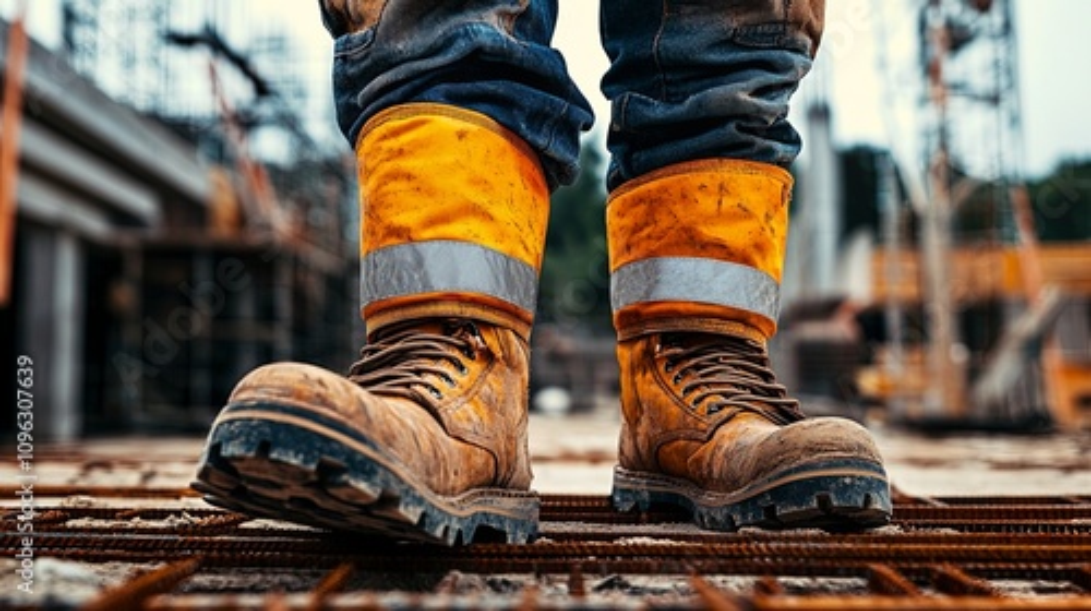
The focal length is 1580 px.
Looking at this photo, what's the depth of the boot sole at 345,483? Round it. 100 cm
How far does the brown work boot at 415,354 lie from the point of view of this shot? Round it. 118 cm
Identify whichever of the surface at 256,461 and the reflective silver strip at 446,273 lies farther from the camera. the reflective silver strip at 446,273
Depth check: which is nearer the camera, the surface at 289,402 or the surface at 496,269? the surface at 289,402
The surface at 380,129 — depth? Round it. 123 cm
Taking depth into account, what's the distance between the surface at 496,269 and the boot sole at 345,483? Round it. 28 cm
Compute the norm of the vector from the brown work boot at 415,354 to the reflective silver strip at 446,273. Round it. 7 cm
